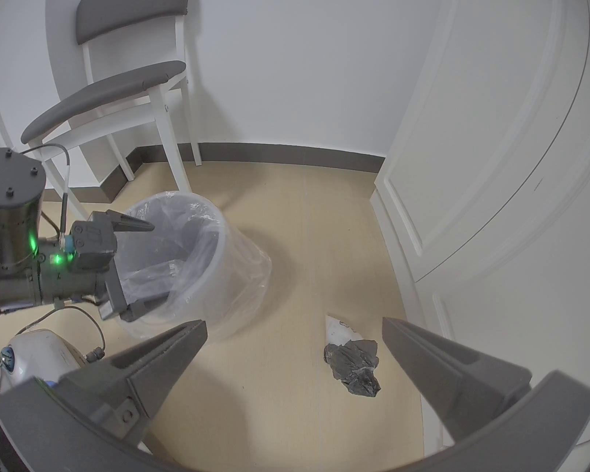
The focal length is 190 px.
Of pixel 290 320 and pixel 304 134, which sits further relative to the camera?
pixel 304 134

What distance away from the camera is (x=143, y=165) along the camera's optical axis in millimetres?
726

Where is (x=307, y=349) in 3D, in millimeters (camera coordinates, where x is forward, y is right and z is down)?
(400, 29, 263)

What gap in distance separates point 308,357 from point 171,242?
38.6 cm

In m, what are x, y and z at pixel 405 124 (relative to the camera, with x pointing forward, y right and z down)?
(0.455, 0.326, -0.324)

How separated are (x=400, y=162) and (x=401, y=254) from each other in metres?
0.27

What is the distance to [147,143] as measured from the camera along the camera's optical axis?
2.182ft

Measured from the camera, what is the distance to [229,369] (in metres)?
0.35

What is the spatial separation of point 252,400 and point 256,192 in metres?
0.63

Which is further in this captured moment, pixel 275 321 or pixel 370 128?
pixel 370 128

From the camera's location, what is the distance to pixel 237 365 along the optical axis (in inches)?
14.18

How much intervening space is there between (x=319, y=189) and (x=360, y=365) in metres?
0.62

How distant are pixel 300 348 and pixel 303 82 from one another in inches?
32.03

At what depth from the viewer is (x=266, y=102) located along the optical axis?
0.61 meters

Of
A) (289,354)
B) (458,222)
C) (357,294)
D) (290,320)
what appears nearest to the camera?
(458,222)

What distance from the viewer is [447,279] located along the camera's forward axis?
1.063 feet

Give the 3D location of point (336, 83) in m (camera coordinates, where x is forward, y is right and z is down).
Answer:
(0.549, 0.152, -0.544)

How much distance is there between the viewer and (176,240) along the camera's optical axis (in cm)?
32.6

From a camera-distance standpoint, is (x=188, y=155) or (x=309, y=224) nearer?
(x=309, y=224)

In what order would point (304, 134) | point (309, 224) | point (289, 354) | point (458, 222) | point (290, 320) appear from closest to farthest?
point (458, 222)
point (289, 354)
point (290, 320)
point (309, 224)
point (304, 134)

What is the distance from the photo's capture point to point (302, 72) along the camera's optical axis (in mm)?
520

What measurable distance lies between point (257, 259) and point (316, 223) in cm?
33.6

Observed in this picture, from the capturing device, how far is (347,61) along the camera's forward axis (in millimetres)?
484
